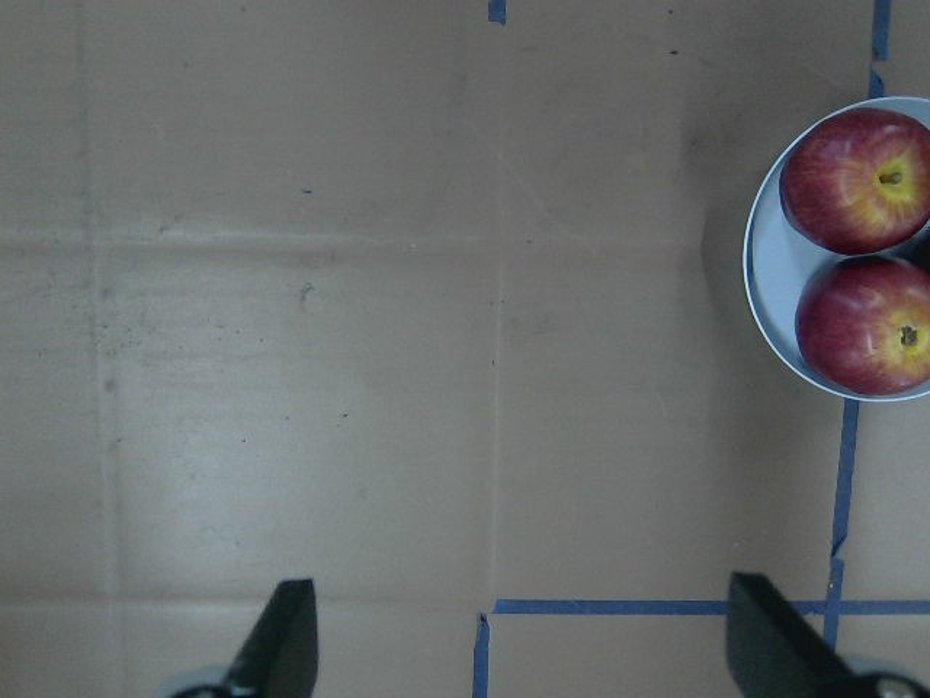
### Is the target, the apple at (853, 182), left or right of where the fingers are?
Pretty sure it's right.

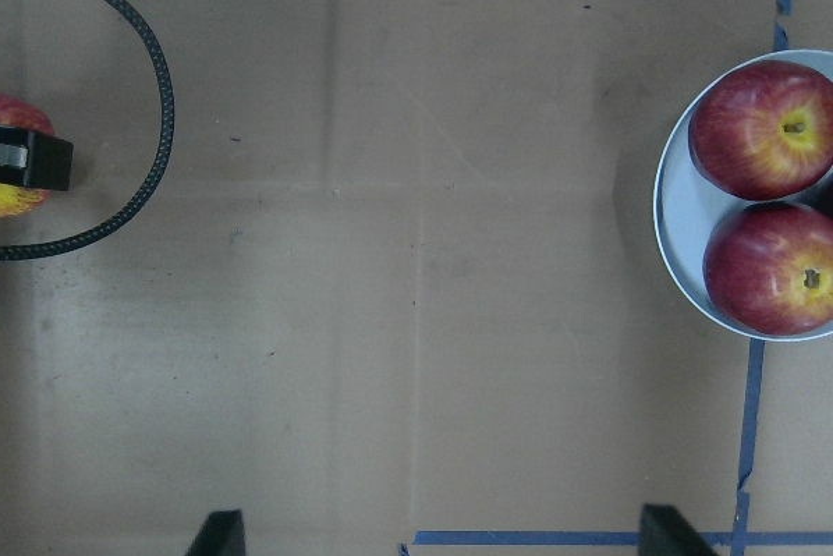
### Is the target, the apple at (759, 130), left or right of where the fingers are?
Pretty sure it's right.

